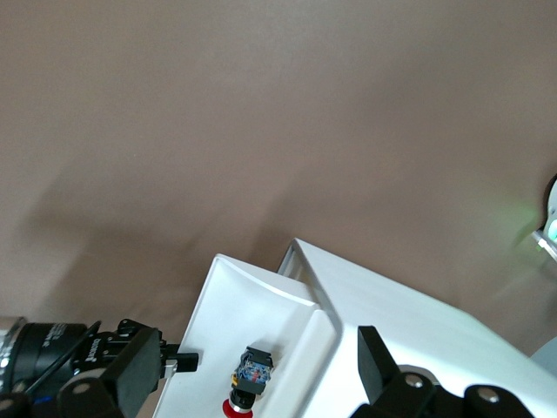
The distance from the camera to the button seen at (253, 371) comes out to 38.8cm.
In the end effector's frame, the button seen at (253, 371)'s up/down displacement from the approach line is 15.1cm down.
I need to move sideways to line up with the button seen at (253, 371), and the move is 1.8cm left.
